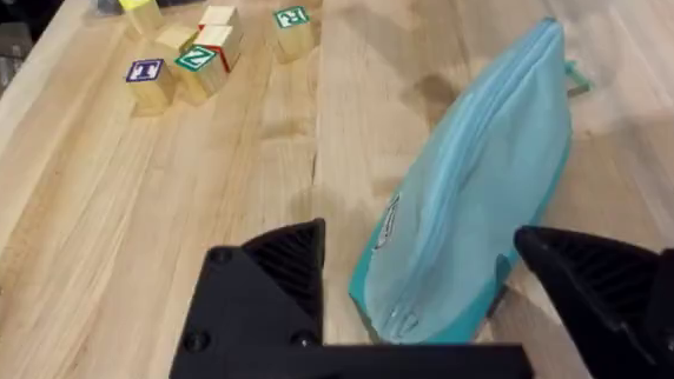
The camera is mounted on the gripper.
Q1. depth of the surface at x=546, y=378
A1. 23.5 centimeters.

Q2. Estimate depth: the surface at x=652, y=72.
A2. 35.6 centimeters.

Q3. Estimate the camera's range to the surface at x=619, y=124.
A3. 32.9 centimeters.

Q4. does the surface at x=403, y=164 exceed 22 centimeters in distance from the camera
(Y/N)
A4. Y.

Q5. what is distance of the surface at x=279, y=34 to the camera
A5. 39.4 centimeters.

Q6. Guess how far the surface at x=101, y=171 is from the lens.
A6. 35.5 centimeters.

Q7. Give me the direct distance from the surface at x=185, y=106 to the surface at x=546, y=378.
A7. 34.3 centimeters.

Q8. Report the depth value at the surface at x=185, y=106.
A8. 38.7 centimeters.

